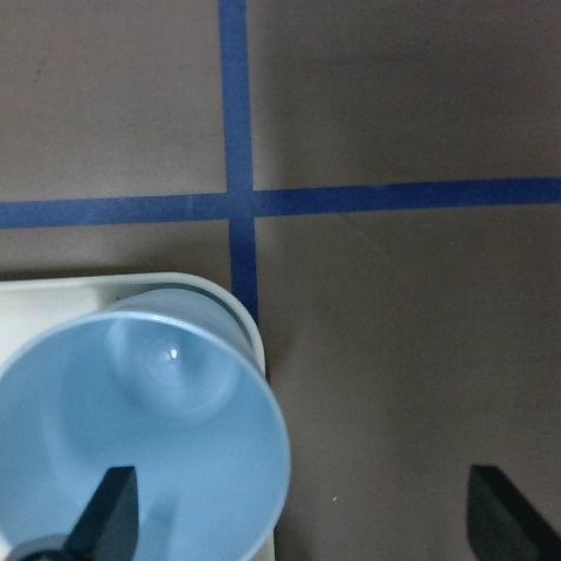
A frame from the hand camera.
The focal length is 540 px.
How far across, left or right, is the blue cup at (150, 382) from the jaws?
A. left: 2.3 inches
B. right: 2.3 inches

A.

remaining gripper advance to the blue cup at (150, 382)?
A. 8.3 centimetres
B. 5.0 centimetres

B.

